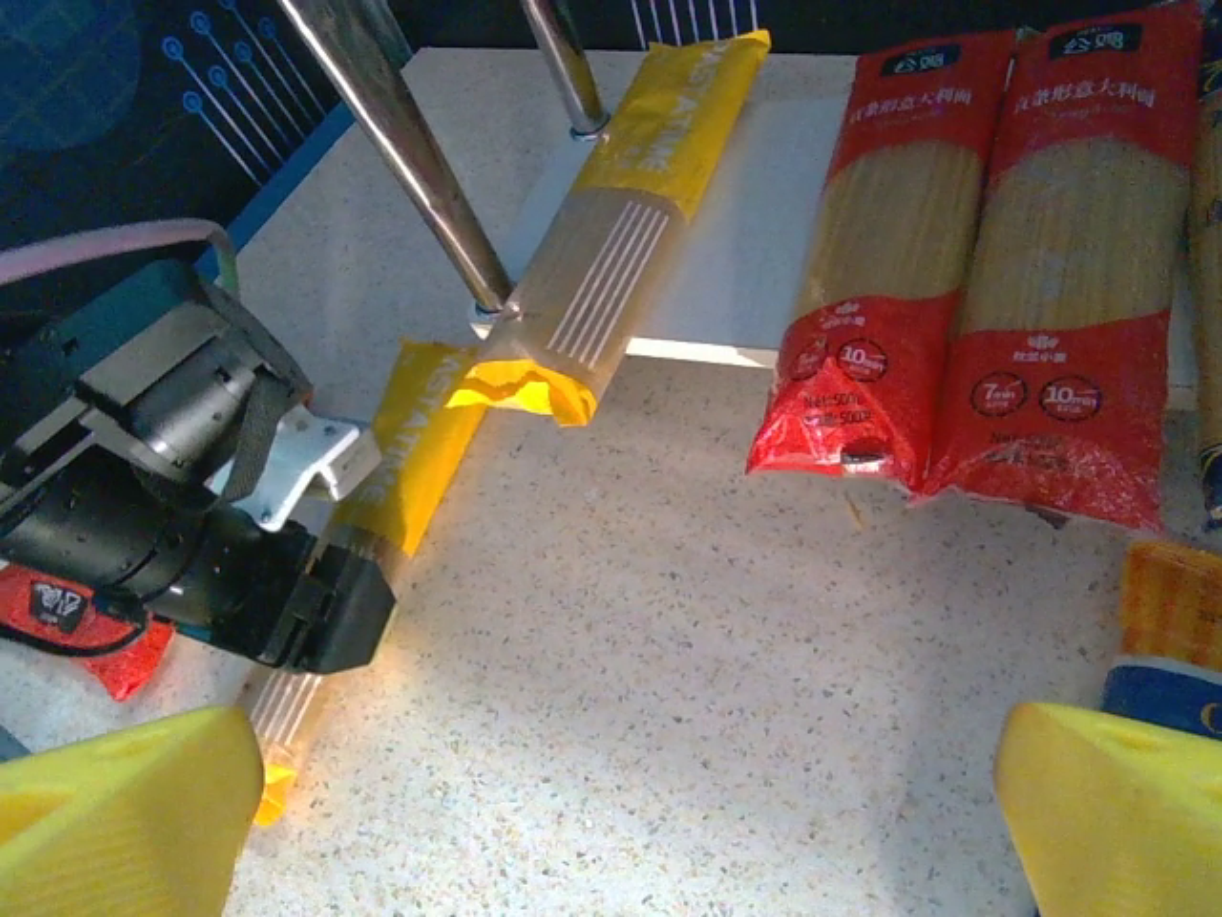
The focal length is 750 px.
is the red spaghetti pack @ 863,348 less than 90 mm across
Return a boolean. true
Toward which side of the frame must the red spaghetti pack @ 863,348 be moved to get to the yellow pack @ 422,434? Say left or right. left
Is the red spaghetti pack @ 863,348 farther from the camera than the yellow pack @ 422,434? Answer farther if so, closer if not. closer
